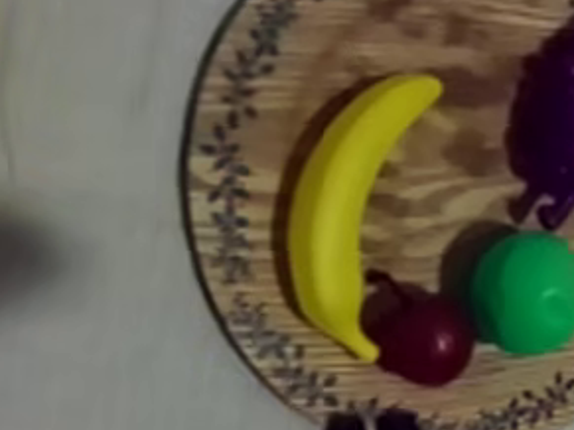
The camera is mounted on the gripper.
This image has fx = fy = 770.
<question>Checking: how far is point (488, 302) from my camera right now, in inches? No need to be exact. Answer in a sentence.</question>
<answer>I'd say 16 inches.</answer>
<question>Report the depth value at the wooden board at pixel (452, 20). Answer in inches. No need to be exact. Tell me briefly.</question>
<answer>Approximately 17 inches.</answer>
<question>What's the distance to point (235, 267) from the camera position, in inches? No need to be exact. Answer in a sentence.</question>
<answer>That's 16 inches.</answer>
<question>What's the camera depth reading for point (261, 344), in inches? No need to be exact. Tell me briefly.</question>
<answer>16 inches.</answer>
<question>Please tell me the depth of point (18, 111) as seen from the camera. Answer in inches. No need to be exact. Tell me briefly.</question>
<answer>Roughly 15 inches.</answer>
<question>Estimate the true distance between point (531, 342) and the wooden board at pixel (452, 20). Answer in inches. No need to be exact. Tell me briefly.</question>
<answer>About 8 inches apart.</answer>
